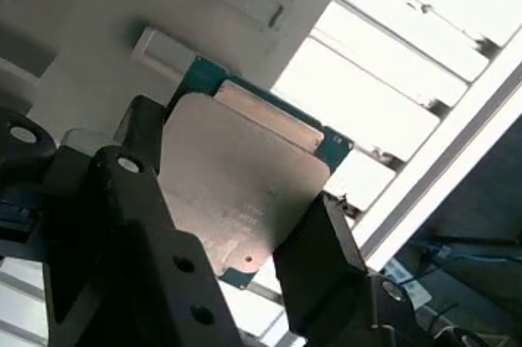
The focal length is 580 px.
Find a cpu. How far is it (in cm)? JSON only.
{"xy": [250, 172], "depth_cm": 14.1}
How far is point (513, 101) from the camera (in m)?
0.32
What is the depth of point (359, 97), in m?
0.32
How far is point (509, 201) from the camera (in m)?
1.27
